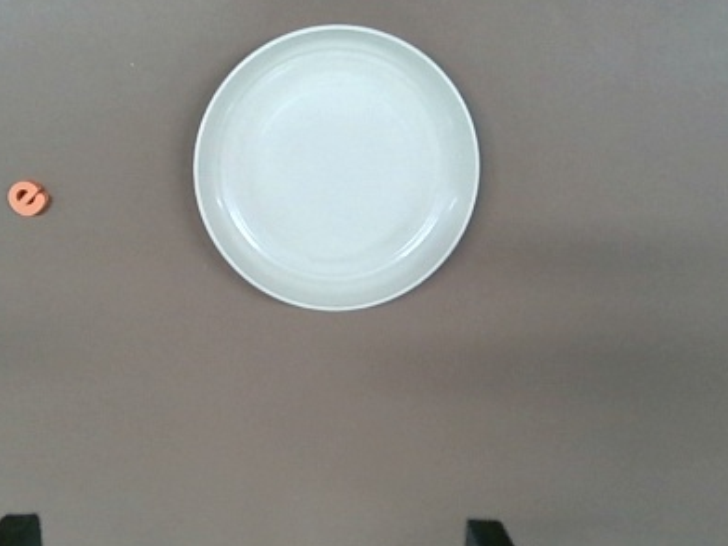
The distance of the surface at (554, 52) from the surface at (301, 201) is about 8.1 inches.
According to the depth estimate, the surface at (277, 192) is 20.4 inches from the camera.
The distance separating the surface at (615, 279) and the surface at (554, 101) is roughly 5.6 inches.
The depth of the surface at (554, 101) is 20.5 inches.
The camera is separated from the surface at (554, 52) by 20.2 inches.
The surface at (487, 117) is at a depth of 20.5 inches.
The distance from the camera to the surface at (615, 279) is 22.0 inches.
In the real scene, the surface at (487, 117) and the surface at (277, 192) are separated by 6.3 inches, point to point.
